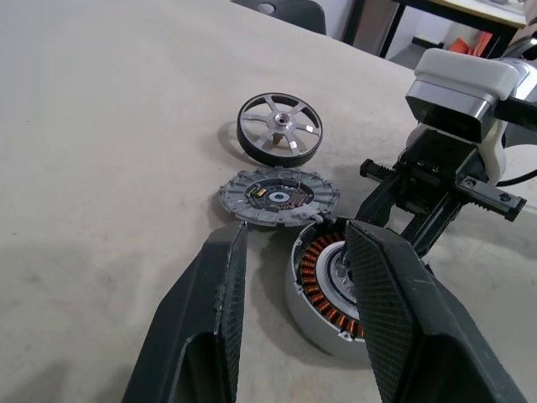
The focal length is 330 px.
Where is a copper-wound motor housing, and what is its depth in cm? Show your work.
Position in the image: (320, 290)
Edge pixels: (309, 226), (332, 354)
Span in pixels = sqrt((332 - 309)^2 + (354 - 226)^2) = 130 px
Real span: about 7.6 cm
Depth = focal length * real span / span in pixels = 330 * 7.6 / 130 = 19.3 cm
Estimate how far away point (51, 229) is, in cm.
20.2
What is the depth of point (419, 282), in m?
0.067
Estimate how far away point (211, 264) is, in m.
0.073
